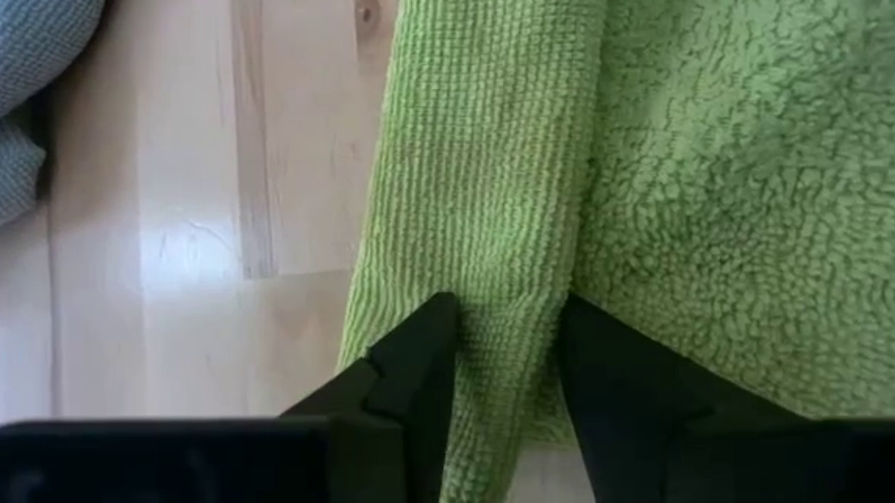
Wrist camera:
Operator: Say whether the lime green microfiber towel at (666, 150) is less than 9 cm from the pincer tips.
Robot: Yes.
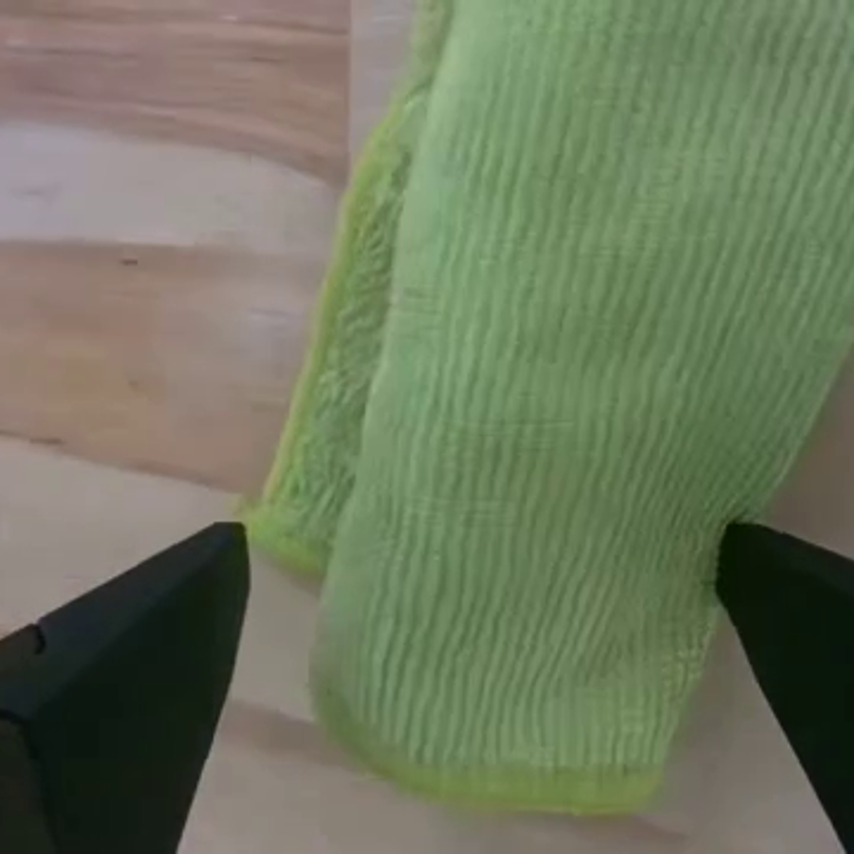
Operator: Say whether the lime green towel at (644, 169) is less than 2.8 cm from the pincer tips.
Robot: No.
